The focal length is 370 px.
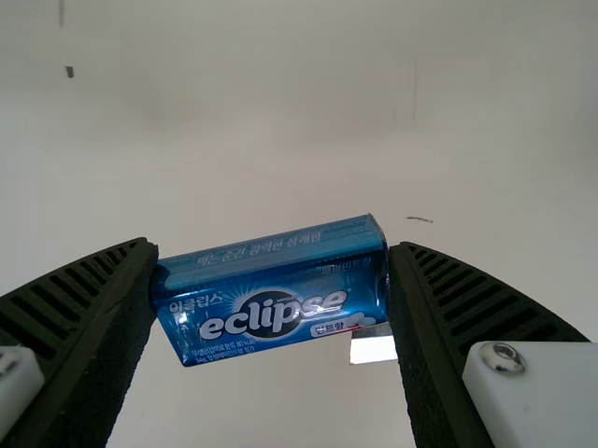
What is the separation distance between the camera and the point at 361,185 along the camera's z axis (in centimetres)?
26.3

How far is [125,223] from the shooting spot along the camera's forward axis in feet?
0.774

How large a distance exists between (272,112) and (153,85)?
7.6 cm

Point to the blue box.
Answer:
(272, 299)

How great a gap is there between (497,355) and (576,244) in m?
0.314

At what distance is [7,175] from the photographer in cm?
21.9

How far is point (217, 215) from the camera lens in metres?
0.246

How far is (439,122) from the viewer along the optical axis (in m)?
0.267

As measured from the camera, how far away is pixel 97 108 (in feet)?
0.729

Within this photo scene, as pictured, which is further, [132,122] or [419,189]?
[419,189]

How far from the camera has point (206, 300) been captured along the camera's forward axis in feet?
0.368

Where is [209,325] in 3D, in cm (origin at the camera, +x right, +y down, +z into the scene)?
(-2.8, 3.4, 11.5)

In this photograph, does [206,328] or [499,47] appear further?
[499,47]

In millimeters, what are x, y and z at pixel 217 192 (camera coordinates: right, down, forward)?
(-55, -17, 244)

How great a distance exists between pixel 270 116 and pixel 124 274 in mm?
167

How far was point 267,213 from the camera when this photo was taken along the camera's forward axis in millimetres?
253

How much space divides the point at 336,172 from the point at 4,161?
0.683 feet

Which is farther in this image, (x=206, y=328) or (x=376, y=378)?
(x=376, y=378)
